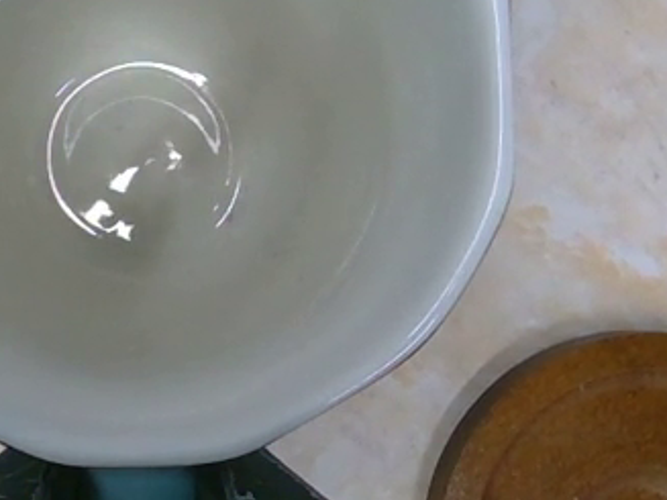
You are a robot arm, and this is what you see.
Q: what's the real distance pixel (x=617, y=170) to pixel (x=182, y=7)
Report lengths in centimeters.
A: approx. 16 centimeters
Q: What's the distance to pixel (x=476, y=141) from the camera position? Report lengths in centimeters.
A: approx. 10 centimeters
Q: Can you tell how far pixel (x=31, y=115) is from the camera? Report lengths in centimeters.
A: approx. 12 centimeters
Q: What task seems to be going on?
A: Possibly handling a whitish container
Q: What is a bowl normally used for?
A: It is used for holding or serving food.
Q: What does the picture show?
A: A glossy whitish bowl-like container fills much of the view above a pale mottled surface, with a round brown wooden object at the lower right and dark gripper parts at the bottom edge.
